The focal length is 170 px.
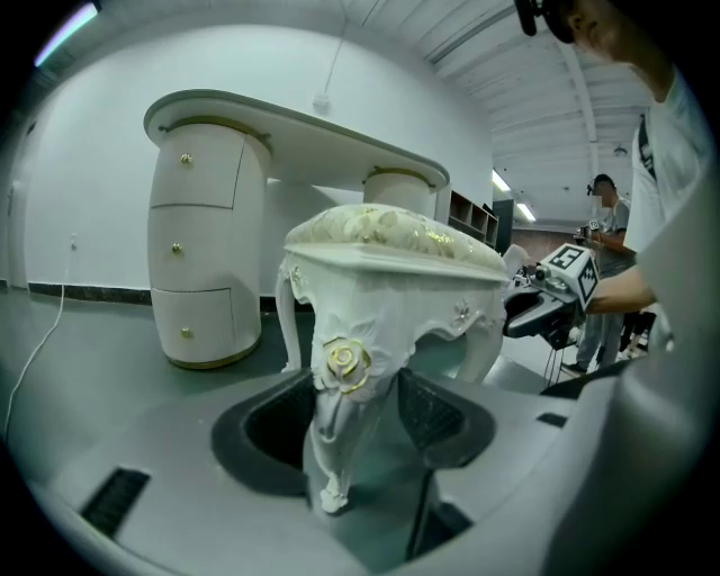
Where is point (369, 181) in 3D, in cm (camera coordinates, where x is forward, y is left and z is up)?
(62.7, -4.0, 43.2)

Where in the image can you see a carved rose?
(343, 362)

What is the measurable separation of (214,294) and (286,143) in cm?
51.2

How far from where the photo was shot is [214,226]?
34.0 centimetres

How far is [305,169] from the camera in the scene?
63.1 centimetres

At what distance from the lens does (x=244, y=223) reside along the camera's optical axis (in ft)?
1.400

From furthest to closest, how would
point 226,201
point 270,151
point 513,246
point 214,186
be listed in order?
point 513,246
point 270,151
point 226,201
point 214,186

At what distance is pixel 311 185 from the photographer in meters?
0.828

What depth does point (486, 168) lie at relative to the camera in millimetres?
1394

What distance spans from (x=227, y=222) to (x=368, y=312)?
1.584 ft

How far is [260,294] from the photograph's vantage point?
0.867 metres

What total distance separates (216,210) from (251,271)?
0.229m

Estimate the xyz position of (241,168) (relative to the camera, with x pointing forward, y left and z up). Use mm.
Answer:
(350, 322, 325)

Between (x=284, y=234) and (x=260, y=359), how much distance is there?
0.636 metres

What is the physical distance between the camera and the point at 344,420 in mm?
101

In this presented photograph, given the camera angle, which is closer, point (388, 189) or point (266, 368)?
point (266, 368)

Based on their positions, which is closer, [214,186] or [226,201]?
[214,186]

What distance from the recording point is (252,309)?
1.796ft
